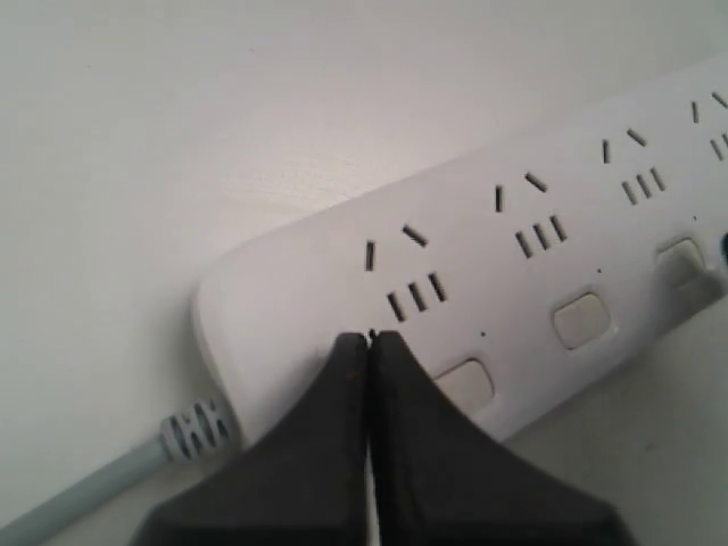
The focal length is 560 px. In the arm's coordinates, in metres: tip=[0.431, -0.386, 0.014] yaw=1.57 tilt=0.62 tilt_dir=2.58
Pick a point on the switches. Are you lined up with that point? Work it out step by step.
Switches: at (585, 320)
Where the gripper would land if it went straight down: (316, 382)
Offset right in the image ≈ 0.071 m
Offset up in the image ≈ 0.017 m
Image right, in the arm's axes = (cos(yaw), sin(yaw)) = (cos(1.57), sin(1.57)) = (0.001, 1.000)
Image up, in the arm's axes = (-sin(yaw), cos(yaw)) = (-1.000, 0.001)
Move = offset right · image right + offset up · image up = 0.071 · (0.001, 1.000) + 0.017 · (-1.000, 0.001) = (-0.017, 0.071) m
Goal = tip + move = (0.431, -0.386) + (-0.017, 0.071) = (0.414, -0.315) m
Length of the move = √((-0.017)² + 0.071²) = 0.073 m
Lined up (within 0.02 m)? 0.073 ≥ 0.02, so no
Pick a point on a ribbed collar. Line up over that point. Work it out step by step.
Ribbed collar: at (199, 433)
Where the gripper would land if it went straight down: (316, 382)
Offset right in the image ≈ -0.032 m
Offset up in the image ≈ -0.010 m
Image right, in the arm's axes = (cos(yaw), sin(yaw)) = (cos(1.57), sin(1.57)) = (0.001, 1.000)
Image up, in the arm's axes = (-sin(yaw), cos(yaw)) = (-1.000, 0.001)
Move = offset right · image right + offset up · image up = -0.032 · (0.001, 1.000) + (-0.010) · (-1.000, 0.001) = (0.010, -0.032) m
Goal = tip + move = (0.431, -0.386) + (0.010, -0.032) = (0.441, -0.418) m
Length of the move = √(0.010² + (-0.032)²) = 0.034 m
Already lined up (within 0.02 m)? 0.034 ≥ 0.02, so no
